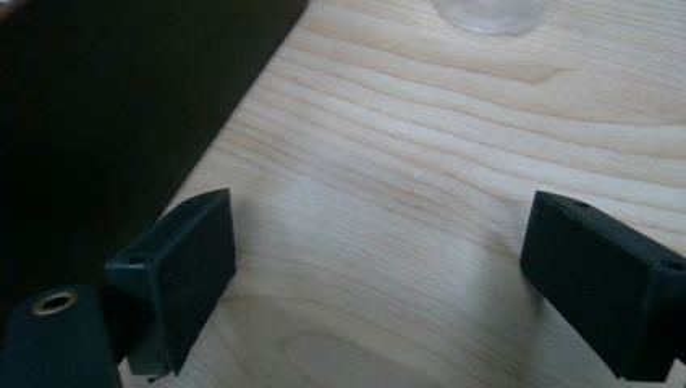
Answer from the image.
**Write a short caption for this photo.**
An open robot gripper hovers over a pale wood-grain surface with a clear object at the far edge.

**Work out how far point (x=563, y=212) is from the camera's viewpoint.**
0.075 meters

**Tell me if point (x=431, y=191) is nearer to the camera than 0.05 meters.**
Nope

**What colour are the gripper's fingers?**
Black

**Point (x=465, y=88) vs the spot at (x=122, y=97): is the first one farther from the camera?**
Yep

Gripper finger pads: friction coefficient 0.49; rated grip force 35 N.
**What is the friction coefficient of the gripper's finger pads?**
0.49

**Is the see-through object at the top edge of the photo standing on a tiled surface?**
No, the surface has a wood grain.

